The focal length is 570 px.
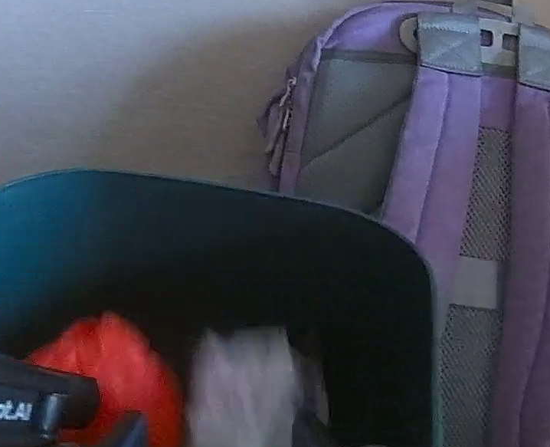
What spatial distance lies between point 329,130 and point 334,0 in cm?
13.4

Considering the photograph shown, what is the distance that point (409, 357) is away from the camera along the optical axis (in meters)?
0.210

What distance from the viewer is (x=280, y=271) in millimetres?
290

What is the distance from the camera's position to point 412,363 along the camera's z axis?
0.200 metres

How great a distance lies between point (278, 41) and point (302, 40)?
0.021 metres

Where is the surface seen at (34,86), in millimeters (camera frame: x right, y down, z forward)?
(-236, -143, 522)

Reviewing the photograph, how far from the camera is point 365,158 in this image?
401 mm

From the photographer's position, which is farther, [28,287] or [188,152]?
[188,152]

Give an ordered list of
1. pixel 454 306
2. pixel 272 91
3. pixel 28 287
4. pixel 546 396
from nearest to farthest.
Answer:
pixel 28 287
pixel 546 396
pixel 454 306
pixel 272 91

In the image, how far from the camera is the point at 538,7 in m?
0.435

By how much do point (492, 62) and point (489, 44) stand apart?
1.5 cm

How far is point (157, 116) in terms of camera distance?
0.526 meters

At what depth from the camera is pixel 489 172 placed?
15.13 inches

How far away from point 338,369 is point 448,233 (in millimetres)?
140

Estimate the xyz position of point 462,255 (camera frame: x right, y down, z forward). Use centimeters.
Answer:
(13.2, 2.0, 38.5)

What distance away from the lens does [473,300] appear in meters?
0.386

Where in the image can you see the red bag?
[112, 360]

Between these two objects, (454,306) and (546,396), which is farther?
(454,306)
